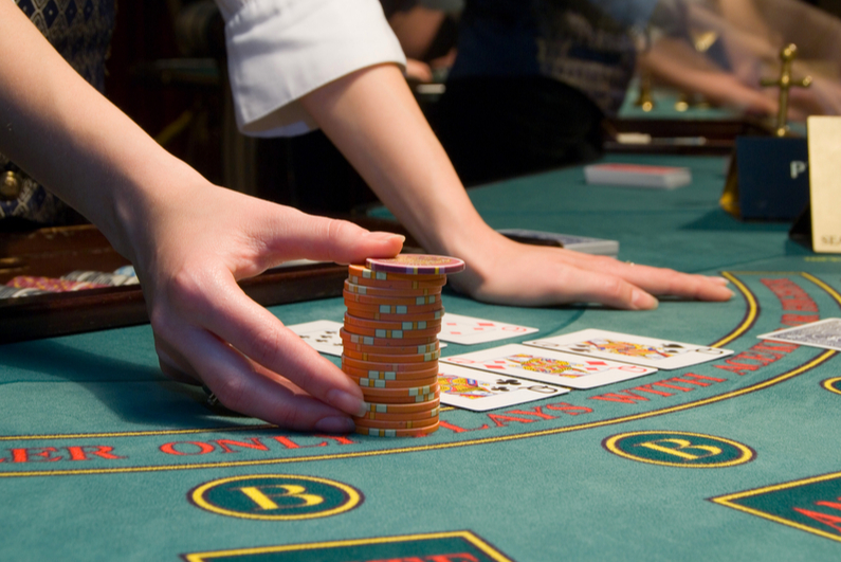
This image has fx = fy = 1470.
Of the two, the face-up playing card at (550, 365) and the orange casino chip at (394, 332), the farther is the face-up playing card.
Of the two, the spot at pixel (32, 249) and the spot at pixel (422, 290), the farther is the spot at pixel (32, 249).
Of the two, the spot at pixel (331, 274) and the spot at pixel (135, 193), the farther is the spot at pixel (331, 274).
Measured point to point, the face-up playing card at (550, 365) and the orange casino chip at (394, 332) are 12.0 centimetres apart.
